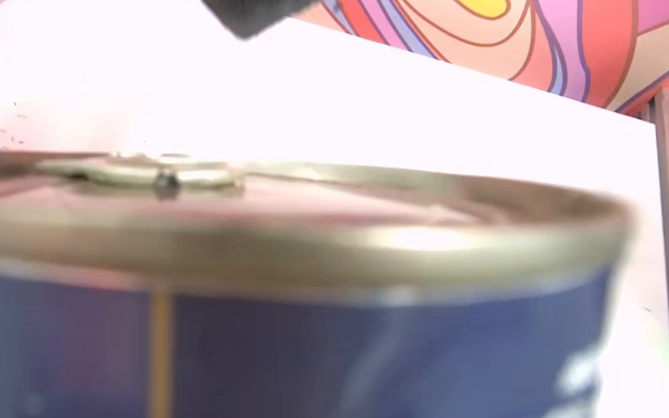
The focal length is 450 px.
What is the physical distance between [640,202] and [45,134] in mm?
520

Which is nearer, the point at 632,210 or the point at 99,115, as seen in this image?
the point at 99,115

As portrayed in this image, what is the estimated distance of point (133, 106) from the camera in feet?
1.339

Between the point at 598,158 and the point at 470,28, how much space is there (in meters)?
0.191

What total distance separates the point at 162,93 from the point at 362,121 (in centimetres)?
19.9

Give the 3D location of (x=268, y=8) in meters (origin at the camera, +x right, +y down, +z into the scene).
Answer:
(-0.015, -0.041, 0.099)

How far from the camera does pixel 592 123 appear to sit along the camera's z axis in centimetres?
50.7

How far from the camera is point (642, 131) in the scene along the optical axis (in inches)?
20.18

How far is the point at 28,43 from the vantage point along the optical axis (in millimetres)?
440

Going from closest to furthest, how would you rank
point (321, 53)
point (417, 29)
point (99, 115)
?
point (99, 115) → point (321, 53) → point (417, 29)

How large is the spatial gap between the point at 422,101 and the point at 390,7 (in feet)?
0.502

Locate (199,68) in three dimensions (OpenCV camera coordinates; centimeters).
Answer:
(-14.5, -14.0, 46.1)

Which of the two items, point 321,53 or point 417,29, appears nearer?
point 321,53

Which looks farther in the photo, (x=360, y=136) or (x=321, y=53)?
(x=321, y=53)

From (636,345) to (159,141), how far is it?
386mm

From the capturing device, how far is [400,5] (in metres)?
0.570

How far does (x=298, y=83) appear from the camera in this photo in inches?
18.52

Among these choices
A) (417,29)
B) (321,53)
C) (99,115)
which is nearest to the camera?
(99,115)

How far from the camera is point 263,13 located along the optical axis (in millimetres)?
99

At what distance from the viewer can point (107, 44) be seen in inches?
18.13

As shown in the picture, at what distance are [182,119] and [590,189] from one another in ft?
1.178

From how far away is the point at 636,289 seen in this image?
0.394m

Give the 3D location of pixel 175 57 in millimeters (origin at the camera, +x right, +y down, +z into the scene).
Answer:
(-174, -156, 467)
